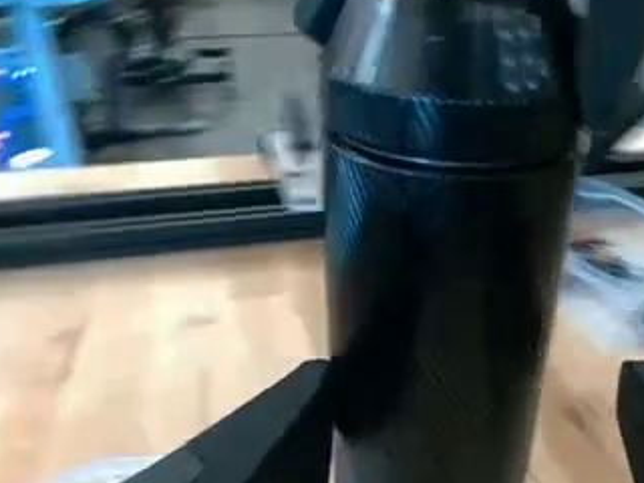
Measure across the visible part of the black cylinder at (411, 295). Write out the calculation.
True span ≈ 3.3 cm
Edges: (329, 295), (554, 295)
Apparent span = 554 - 329 = 225 px
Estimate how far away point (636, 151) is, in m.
0.625
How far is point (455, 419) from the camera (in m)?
0.096
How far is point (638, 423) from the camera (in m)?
0.097
